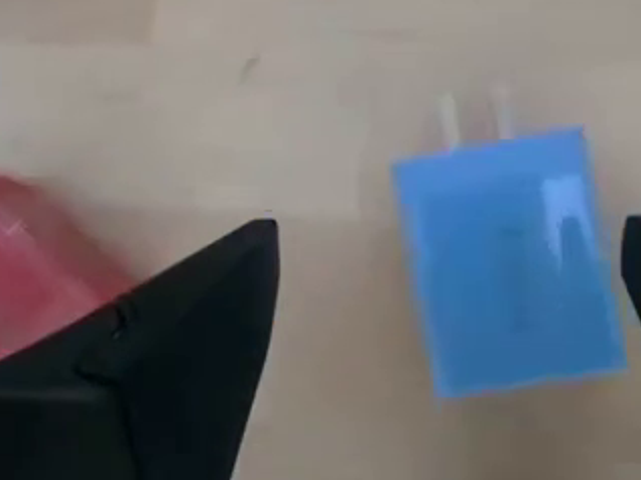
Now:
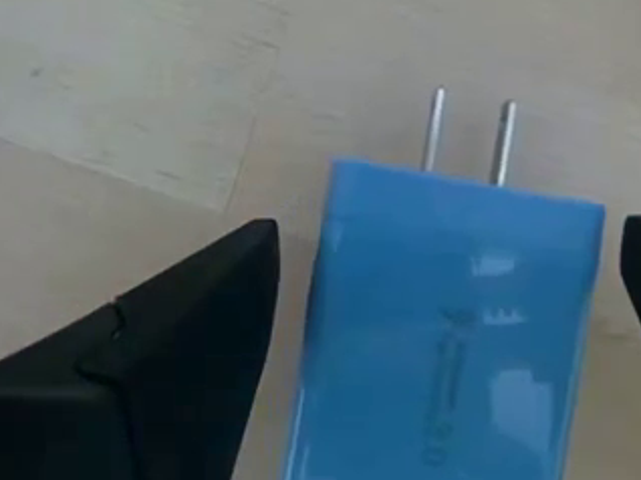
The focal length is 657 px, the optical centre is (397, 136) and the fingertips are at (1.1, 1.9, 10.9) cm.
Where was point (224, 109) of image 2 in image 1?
[337, 149]
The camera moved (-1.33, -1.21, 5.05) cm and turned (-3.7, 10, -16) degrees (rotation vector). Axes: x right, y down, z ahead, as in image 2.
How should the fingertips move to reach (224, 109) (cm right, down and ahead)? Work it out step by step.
Same point in image 1: (337, 149)
Lens distortion: small
Corrected for the turn = (337, 149) rotated by (3.7, -10, 16) degrees = (224, 73)
Shift in y = 73 - 109 = -36 px
Pixels from centre = 73 - 136 = -63 px
Depth = (focal length * move down - pixels from centre * move ahead) / shift = (657 * (-1.21) - (-63) * 5.05) / (-36) = (-794.97 - (-318.15)) / (-36) = -476.82 / (-36) = 13.2 cm
Right of the camera = (x - centre x) * depth / focal length = (224 - 397) * 13.2 / 657 = -3.5 cm
Down from the camera = (y - centre y) * depth / focal length = (109 - 136) * 13.2 / 657 = -0.5 cm
Offset = (right, down, depth) - fingertips = (-3.5, -0.5, 13.2) - (1.1, 1.9, 10.9) = (-4.6, -2.4, 2.3) cm
Between the fingers? no
